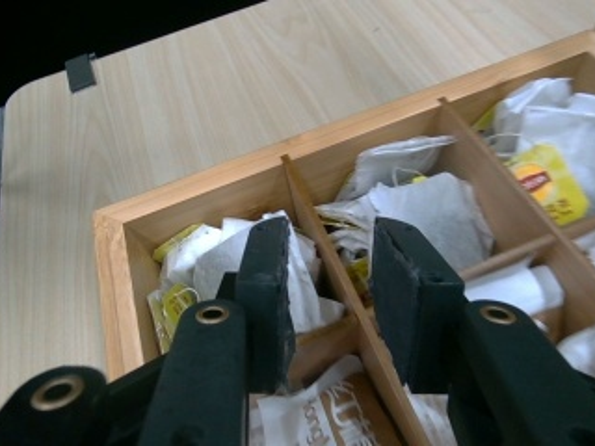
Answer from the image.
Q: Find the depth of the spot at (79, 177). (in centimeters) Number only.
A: 27.4
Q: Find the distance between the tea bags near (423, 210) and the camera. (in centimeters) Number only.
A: 14.2
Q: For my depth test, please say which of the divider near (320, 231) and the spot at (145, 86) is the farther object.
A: spot at (145, 86)
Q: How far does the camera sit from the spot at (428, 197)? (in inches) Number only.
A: 5.7
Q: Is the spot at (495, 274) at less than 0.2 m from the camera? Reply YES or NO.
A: YES
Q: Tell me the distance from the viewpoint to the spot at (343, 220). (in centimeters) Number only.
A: 16.3
